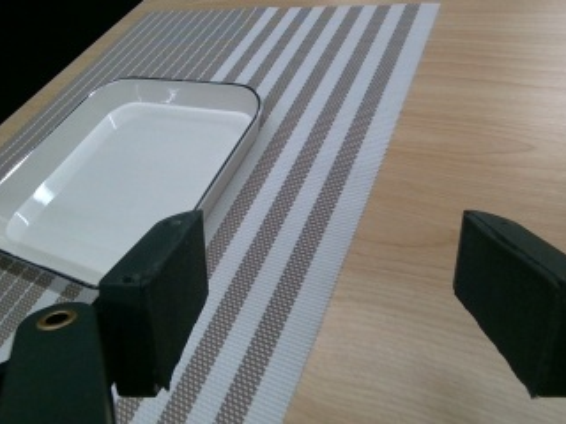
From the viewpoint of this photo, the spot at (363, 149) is 0.215 m away.
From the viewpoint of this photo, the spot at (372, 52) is 0.269 m away.
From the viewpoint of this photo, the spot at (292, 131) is 0.239 m away.
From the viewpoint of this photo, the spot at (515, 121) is 0.199 m away.
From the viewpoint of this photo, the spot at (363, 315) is 0.159 m away.
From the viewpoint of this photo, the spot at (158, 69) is 0.331 m away.
